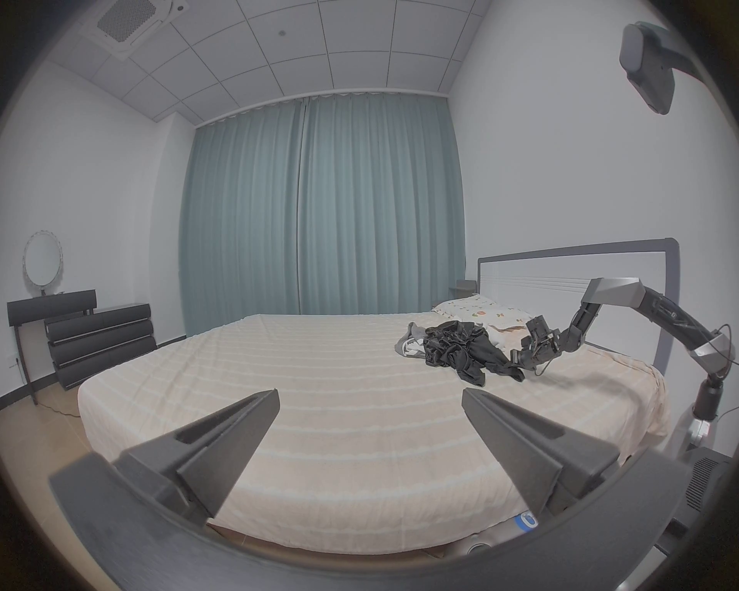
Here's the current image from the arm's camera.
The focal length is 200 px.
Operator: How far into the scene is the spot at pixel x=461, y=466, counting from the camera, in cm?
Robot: 25.9 cm.
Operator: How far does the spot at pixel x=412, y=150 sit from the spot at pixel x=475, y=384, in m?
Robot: 2.207 m.
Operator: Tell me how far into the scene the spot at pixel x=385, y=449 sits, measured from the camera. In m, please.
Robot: 0.319 m.
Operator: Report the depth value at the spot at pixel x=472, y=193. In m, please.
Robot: 1.645 m.
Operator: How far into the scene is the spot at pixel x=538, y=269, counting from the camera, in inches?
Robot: 36.2 in.
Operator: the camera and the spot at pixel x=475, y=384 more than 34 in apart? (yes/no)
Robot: No.
